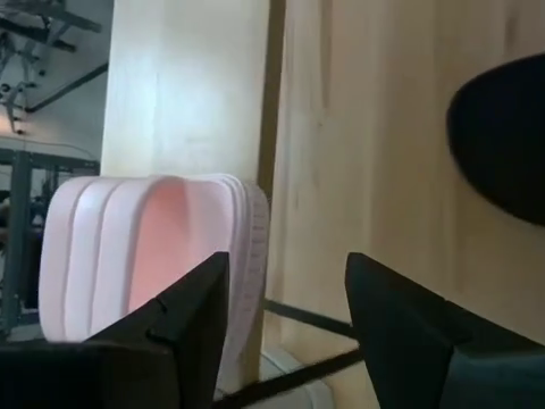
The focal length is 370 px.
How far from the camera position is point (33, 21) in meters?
3.184

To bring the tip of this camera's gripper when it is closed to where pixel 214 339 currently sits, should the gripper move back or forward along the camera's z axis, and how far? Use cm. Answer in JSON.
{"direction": "back", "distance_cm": 2.7}

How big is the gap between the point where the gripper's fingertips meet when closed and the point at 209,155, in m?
0.116

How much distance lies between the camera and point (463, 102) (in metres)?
0.244

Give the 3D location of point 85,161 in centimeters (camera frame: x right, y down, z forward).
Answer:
(-148.6, -33.8, 286.9)

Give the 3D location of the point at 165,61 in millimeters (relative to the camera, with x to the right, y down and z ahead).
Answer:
(-73, -97, 248)

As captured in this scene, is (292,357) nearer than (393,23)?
No

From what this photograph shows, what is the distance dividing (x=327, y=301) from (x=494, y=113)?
19.3cm

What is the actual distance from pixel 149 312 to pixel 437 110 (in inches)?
10.40

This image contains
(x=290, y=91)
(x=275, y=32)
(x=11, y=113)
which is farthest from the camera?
(x=11, y=113)

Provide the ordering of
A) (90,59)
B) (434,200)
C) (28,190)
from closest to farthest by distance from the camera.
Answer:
(434,200) → (28,190) → (90,59)

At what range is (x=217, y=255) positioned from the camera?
103 millimetres

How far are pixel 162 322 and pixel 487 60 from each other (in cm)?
27.5

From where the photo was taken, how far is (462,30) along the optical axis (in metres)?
0.262

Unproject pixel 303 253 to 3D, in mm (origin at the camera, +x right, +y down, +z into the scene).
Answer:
(29, 46, 347)

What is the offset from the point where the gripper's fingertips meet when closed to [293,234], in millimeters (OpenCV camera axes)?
(13, 9, 247)

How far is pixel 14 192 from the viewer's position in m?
2.412

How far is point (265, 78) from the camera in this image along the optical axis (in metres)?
0.180

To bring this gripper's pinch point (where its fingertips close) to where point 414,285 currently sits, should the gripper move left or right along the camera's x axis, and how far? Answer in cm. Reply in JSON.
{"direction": "right", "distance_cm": 2.5}

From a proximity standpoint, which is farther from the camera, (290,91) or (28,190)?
(28,190)

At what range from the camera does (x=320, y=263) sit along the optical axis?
33.4cm

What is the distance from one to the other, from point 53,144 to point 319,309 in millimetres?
3820

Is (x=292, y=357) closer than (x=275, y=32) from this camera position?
No

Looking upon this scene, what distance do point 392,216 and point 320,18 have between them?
200 millimetres

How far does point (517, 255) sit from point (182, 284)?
23.1 cm

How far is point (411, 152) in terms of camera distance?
0.282 metres

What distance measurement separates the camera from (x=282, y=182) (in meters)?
0.371
